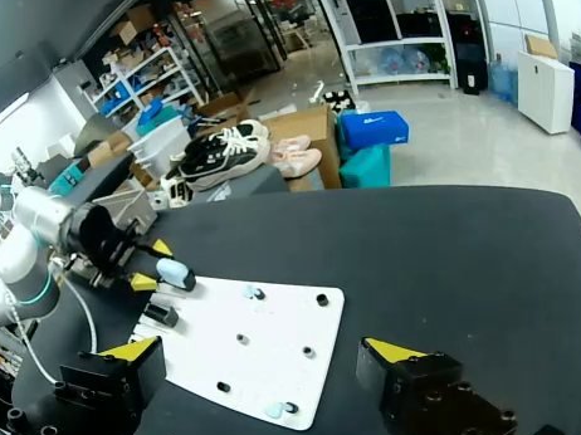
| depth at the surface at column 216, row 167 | 78.3cm |
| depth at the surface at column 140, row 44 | 268.3cm |
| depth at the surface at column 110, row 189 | 123.2cm |
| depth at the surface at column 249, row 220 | 44.3cm |
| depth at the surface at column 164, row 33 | 254.2cm |
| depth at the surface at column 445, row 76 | 221.0cm |
